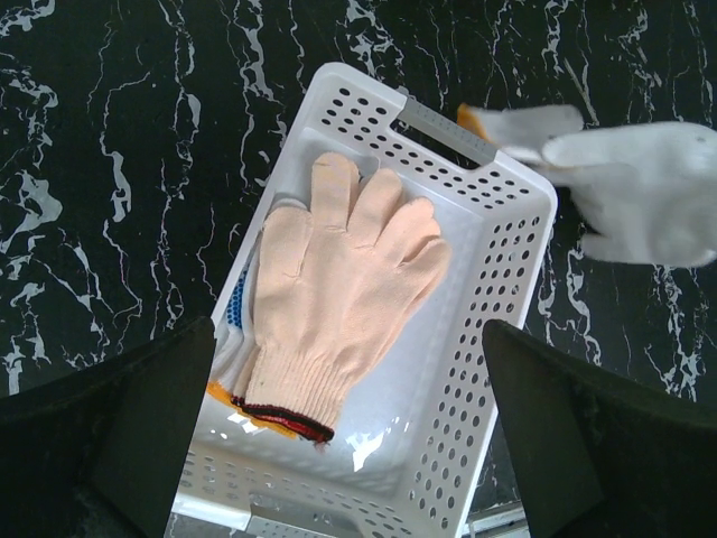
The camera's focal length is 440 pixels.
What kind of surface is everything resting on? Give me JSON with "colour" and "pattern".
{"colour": "black", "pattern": "white marble-like veins"}
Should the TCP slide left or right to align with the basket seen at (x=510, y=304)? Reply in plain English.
right
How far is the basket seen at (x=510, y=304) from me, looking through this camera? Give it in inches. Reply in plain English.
Approximately 13.4 in.
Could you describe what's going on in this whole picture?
A white perforated plastic basket sits on a black surface with white marble-like veins, seen from above between two dark gripper fingers. Inside it, a pale peach knitted glove lies on top of at least one whiter glove with an orange-yellow edge. At the upper right, a blurry white glove-like item with an orange-yellow edge appears outside the basket.
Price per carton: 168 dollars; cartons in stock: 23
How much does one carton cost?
168 dollars
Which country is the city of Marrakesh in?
Marrakesh is in Morocco.
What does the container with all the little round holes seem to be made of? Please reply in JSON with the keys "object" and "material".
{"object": "container with round holes", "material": "plastic"}
